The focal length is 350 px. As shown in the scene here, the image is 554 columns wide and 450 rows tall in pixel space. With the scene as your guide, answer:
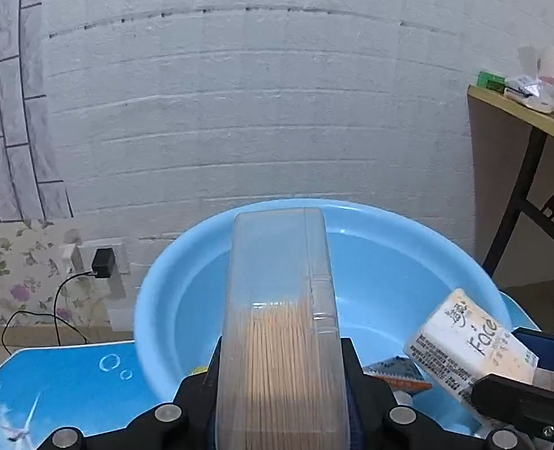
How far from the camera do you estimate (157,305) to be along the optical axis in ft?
0.680

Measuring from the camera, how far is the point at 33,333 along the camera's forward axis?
830 mm

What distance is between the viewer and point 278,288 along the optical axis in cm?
9.5

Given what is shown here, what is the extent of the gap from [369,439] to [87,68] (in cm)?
69.6

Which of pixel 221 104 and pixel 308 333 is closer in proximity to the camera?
pixel 308 333

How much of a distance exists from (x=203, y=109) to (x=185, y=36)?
14.7 cm

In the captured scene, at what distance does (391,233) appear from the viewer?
30.9cm

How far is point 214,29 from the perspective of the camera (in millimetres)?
551

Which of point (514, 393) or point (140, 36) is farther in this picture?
point (140, 36)

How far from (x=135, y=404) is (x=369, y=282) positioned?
0.768 feet

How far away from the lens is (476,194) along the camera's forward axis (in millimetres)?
823

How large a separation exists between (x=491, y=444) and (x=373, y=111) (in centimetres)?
69.9

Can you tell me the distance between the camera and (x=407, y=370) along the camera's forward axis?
0.734 ft

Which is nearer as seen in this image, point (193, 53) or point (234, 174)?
point (193, 53)

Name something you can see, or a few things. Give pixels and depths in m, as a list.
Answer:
- toothpick box (280, 331): 0.086 m

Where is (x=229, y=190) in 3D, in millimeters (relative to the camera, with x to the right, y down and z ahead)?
(-99, -73, 727)

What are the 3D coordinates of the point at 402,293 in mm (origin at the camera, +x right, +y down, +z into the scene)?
(115, 61, 300)

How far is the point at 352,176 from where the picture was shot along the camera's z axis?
0.752 metres
